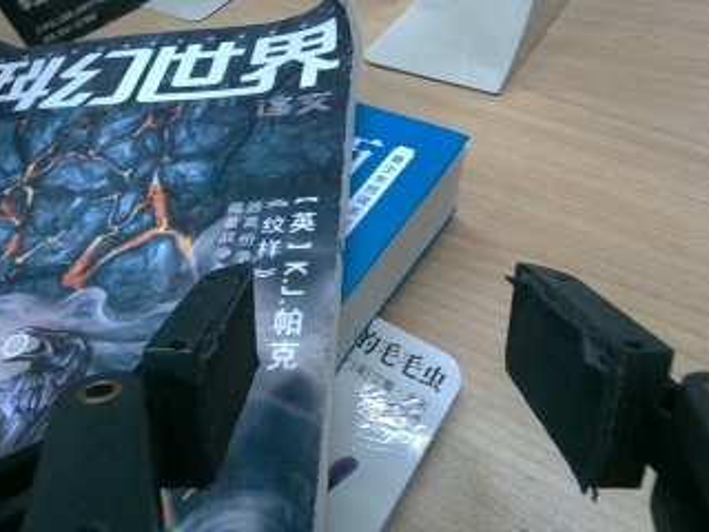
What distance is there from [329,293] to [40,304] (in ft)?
0.277

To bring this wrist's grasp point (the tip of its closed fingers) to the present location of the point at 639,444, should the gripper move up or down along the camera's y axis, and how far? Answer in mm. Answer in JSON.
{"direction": "down", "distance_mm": 19}

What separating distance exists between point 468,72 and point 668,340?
16.3 centimetres

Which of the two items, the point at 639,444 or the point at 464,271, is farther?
the point at 464,271

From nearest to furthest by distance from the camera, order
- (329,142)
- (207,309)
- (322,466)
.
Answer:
(207,309), (322,466), (329,142)

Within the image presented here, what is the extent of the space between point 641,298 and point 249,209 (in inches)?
5.45

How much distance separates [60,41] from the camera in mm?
334

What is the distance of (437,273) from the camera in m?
0.188

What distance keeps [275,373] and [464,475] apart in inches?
3.06

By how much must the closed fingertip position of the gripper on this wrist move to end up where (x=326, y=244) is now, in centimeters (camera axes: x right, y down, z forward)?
(-1.4, -1.2, 2.2)

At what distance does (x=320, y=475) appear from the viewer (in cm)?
10.2

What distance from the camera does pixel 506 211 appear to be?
20.0 cm

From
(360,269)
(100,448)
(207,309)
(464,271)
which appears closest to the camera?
(100,448)

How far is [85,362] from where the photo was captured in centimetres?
10.6

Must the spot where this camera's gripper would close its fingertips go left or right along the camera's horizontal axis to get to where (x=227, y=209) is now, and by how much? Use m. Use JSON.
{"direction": "left", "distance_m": 0.045}

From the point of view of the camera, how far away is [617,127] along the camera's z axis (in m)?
0.220

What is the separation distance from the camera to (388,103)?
25.1cm

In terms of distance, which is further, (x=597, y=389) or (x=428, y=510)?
(x=428, y=510)

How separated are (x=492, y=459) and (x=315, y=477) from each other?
71mm

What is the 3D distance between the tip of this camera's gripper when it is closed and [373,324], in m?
0.055

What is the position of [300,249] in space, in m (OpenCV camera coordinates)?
(-0.015, -0.005, 0.135)

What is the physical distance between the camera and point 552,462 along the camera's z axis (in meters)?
0.146

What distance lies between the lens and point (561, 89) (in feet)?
0.785

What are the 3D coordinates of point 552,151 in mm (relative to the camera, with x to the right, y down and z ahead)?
(88, -51, 216)

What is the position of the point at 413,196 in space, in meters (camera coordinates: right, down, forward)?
(0.018, -0.022, 0.152)

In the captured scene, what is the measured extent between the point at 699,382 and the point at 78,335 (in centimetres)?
13.3

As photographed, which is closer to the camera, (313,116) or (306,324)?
(306,324)
